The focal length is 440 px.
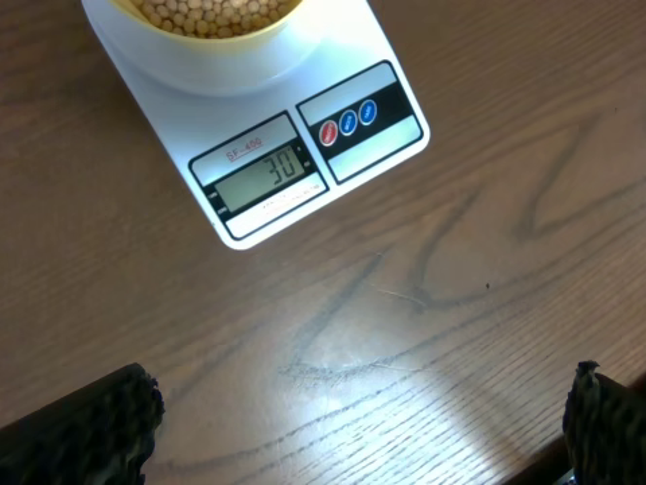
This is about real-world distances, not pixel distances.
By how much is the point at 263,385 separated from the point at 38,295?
0.147 metres

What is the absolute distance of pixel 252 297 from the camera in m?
0.293

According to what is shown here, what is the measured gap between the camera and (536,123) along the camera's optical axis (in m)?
0.309

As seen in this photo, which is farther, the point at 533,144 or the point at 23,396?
the point at 533,144

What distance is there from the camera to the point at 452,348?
30.6 centimetres

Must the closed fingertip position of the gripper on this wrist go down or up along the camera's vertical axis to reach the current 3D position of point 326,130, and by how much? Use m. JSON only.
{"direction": "up", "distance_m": 0.104}

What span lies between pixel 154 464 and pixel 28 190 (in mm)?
186

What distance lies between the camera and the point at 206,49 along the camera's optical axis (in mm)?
219

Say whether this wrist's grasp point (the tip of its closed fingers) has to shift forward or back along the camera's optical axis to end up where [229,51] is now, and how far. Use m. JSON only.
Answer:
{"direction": "forward", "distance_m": 0.132}

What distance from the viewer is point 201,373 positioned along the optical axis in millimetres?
291

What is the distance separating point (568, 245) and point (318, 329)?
0.197 meters

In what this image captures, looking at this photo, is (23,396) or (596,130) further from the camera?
(596,130)

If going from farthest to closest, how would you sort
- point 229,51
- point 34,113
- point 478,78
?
point 478,78
point 34,113
point 229,51

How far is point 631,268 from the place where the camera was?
1.044 ft

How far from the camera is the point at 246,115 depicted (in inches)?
10.52

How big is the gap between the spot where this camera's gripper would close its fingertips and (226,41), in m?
0.178

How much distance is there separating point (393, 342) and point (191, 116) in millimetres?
195

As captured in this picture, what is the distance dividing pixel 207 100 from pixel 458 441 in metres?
0.284

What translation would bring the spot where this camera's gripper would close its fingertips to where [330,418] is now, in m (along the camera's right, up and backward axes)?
(-0.003, -0.086, -0.204)

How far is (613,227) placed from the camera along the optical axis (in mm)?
316

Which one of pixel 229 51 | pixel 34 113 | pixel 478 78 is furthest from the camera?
pixel 478 78

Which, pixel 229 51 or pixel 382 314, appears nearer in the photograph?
pixel 229 51

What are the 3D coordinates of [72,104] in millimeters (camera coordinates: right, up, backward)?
(-152, 84, -280)

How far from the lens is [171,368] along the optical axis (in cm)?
28.9

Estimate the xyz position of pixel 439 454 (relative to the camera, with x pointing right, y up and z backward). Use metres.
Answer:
(0.084, -0.153, -0.307)

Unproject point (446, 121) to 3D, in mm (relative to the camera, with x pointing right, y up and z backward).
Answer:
(87, 85, -302)

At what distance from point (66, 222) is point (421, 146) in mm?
228
